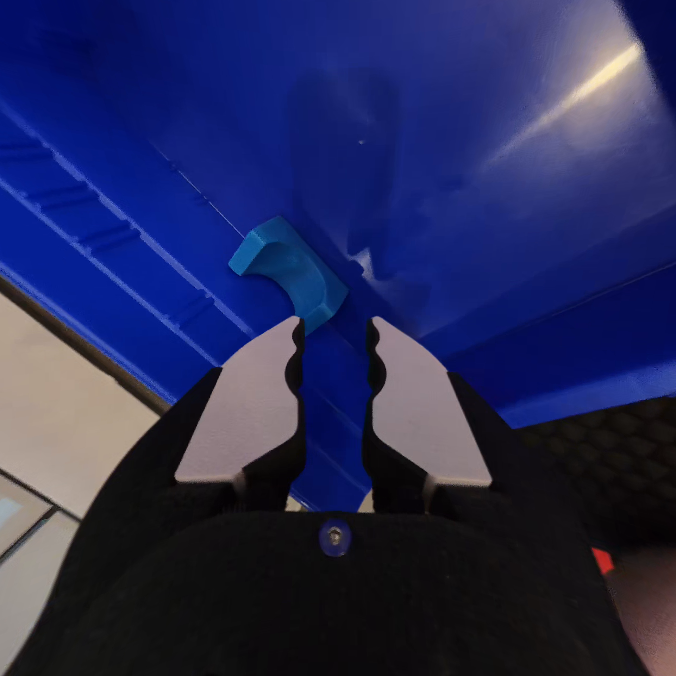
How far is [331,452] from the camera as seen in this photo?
16.2 cm

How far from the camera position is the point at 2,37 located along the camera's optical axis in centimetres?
12.3

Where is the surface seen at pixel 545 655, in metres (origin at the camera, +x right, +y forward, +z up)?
(0.028, 0.038, -0.043)

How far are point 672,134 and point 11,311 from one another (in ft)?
9.519

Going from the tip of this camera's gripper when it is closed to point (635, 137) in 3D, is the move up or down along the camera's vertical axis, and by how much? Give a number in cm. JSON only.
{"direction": "up", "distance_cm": 6.5}

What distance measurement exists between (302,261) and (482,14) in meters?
0.118

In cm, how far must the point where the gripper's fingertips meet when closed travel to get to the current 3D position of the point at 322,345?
4.6

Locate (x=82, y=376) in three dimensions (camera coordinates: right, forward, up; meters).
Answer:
(-1.798, 1.994, -0.271)

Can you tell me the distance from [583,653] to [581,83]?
0.155m

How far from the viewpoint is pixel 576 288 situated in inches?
5.37

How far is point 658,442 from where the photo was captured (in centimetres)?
15.1

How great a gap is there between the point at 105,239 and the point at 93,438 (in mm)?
2453

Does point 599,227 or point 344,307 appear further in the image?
point 344,307

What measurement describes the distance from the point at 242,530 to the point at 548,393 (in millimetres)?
130

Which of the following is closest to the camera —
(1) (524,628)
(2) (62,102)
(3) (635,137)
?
(1) (524,628)

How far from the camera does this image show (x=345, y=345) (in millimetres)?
202

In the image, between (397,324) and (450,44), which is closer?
(450,44)

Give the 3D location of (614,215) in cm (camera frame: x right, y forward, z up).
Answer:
(11.4, 11.7, 5.1)

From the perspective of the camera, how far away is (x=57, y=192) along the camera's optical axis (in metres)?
0.124

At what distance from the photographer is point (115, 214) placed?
5.39 inches

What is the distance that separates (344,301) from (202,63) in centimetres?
13.6

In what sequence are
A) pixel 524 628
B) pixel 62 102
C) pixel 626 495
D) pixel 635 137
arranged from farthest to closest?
pixel 626 495
pixel 62 102
pixel 635 137
pixel 524 628

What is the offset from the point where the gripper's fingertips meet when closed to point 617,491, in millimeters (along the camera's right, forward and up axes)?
(178, 36, -105)

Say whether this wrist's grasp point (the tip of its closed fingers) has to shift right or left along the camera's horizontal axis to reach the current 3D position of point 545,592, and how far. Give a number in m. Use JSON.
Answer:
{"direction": "right", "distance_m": 0.033}

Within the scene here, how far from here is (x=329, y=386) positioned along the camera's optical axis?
178 millimetres

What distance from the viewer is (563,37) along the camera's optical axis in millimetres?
95

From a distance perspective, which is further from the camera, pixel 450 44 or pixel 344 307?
pixel 344 307
